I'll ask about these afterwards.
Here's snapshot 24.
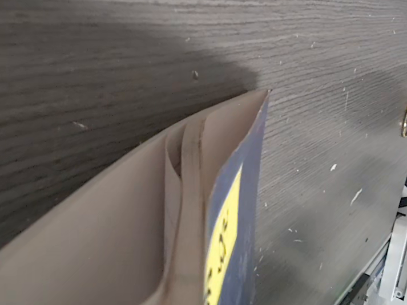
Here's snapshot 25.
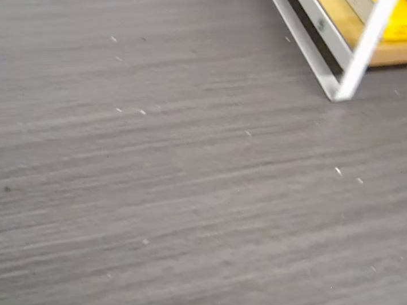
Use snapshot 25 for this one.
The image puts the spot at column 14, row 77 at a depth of 25cm.
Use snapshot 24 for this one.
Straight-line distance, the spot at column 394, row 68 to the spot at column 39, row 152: 41cm.
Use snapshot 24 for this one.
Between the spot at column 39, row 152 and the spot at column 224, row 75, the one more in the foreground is the spot at column 39, row 152.
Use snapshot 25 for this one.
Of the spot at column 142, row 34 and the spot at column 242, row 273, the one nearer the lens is the spot at column 242, row 273.
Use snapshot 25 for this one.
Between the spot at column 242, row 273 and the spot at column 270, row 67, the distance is 15cm.
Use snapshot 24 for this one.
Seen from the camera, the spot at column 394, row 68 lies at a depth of 43cm.
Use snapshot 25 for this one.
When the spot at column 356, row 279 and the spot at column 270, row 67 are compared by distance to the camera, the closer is the spot at column 356, row 279.
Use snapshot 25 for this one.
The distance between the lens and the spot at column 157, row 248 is 18cm.
